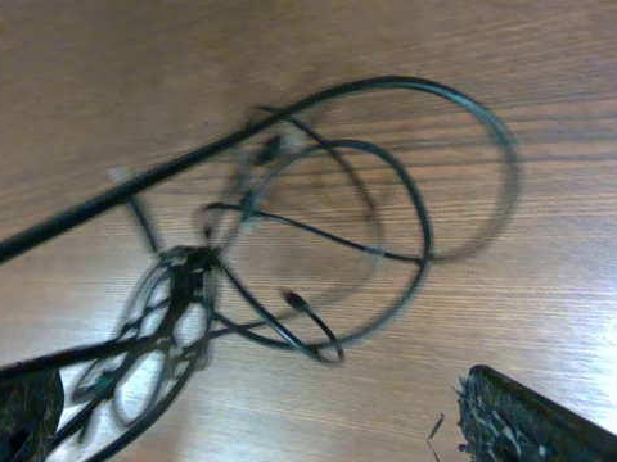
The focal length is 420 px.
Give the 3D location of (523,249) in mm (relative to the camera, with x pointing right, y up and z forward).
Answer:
(116, -10, 237)

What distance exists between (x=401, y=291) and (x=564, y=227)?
0.092 meters

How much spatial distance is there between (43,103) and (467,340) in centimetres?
36.3

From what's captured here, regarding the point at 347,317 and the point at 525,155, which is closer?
the point at 525,155

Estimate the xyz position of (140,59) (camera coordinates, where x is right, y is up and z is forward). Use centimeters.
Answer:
(-11.9, 12.2, 28.4)

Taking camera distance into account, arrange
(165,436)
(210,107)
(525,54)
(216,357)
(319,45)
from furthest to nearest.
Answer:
(165,436)
(216,357)
(210,107)
(319,45)
(525,54)

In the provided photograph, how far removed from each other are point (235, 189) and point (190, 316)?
111 mm

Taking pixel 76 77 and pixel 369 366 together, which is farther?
pixel 76 77

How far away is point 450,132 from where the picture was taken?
0.235 meters

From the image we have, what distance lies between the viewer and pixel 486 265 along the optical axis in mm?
245

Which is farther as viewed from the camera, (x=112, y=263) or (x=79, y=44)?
(x=112, y=263)

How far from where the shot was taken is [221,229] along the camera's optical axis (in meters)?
0.295

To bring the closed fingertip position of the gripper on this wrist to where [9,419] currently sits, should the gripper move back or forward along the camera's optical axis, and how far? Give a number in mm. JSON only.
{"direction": "back", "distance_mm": 24}

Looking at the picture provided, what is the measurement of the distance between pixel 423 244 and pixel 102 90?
0.255 metres

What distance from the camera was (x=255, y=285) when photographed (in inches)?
11.70

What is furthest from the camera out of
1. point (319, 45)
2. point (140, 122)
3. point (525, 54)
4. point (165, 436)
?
point (165, 436)

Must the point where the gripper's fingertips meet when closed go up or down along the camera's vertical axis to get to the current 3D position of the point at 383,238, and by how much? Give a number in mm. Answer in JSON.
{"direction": "up", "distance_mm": 30}

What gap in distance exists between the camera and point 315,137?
0.848ft

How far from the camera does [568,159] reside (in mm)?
221

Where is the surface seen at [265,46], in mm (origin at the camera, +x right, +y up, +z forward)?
(-27, 114, 255)

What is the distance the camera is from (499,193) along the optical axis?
0.767 feet

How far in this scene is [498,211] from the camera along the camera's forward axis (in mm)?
236

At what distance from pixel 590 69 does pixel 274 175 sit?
17.2cm

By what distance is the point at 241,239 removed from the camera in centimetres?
29.2

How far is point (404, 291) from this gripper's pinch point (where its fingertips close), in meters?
0.182

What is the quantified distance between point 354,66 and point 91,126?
0.685 ft

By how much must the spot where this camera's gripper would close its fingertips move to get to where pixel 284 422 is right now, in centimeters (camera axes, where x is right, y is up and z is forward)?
(-0.9, -11.2, 22.3)
